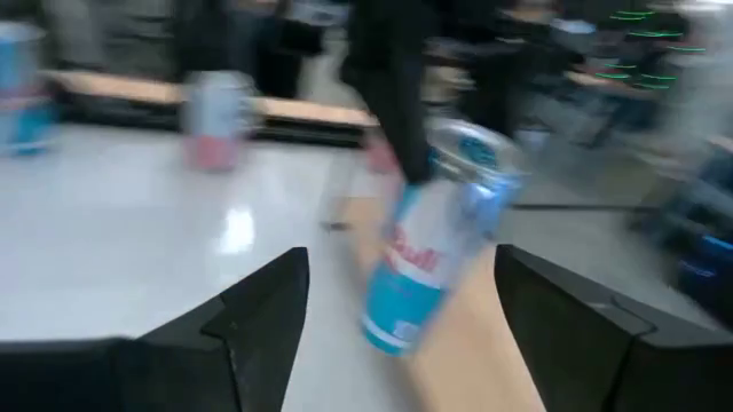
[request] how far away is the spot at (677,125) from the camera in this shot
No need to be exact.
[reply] approximately 367cm
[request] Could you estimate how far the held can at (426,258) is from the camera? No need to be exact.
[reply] approximately 18cm
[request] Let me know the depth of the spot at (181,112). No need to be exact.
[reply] approximately 58cm
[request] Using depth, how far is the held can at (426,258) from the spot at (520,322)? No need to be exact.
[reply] approximately 9cm
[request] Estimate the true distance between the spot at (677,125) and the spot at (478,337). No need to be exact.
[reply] approximately 458cm
